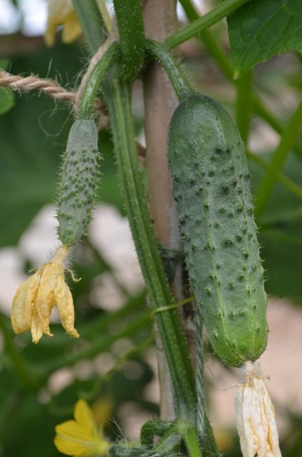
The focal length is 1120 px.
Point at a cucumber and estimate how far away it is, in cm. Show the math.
Location: (217, 228)
Endpoints: (194, 93), (241, 363)
Size in the image = √((241 - 194)² + (363 - 93)²) = 274 px
Real size ≈ 10.5 cm
Depth = focal length · real size / size in the image = 1120 · 10.5 / 274 = 42.9 cm
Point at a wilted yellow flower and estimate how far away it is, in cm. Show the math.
Location: (44, 300)
Endpoints: (33, 340), (65, 246)
Size in the image = √((65 - 33)² + (340 - 246)²) = 99 px
Real size ≈ 3.6 cm
Depth = focal length · real size / size in the image = 1120 · 3.6 / 99 = 40.7 cm
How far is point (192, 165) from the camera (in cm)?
43.5
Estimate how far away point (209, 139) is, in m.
0.436
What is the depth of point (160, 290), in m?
0.453
